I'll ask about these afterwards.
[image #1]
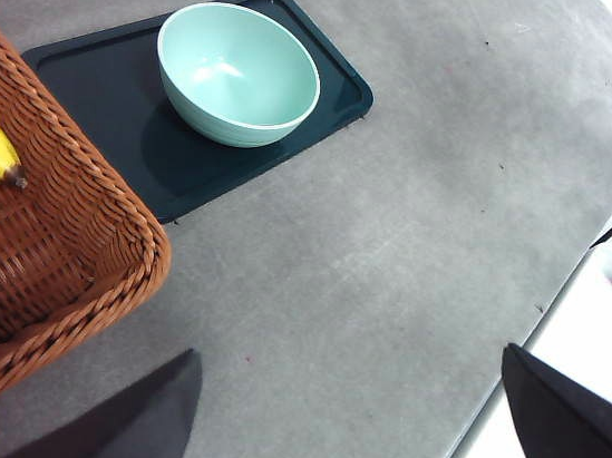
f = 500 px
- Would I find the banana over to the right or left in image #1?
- Left
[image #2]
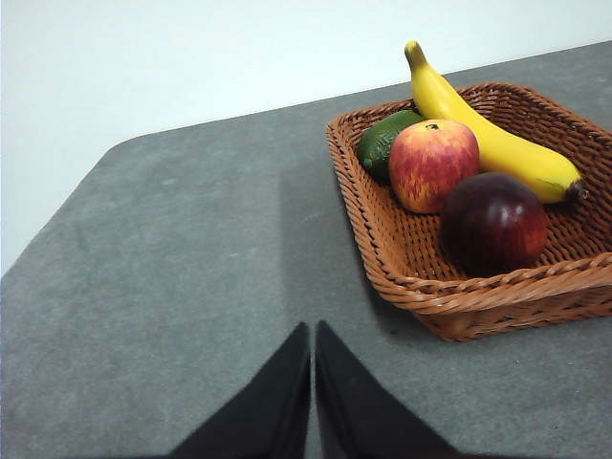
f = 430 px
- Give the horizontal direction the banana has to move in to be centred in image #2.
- Left
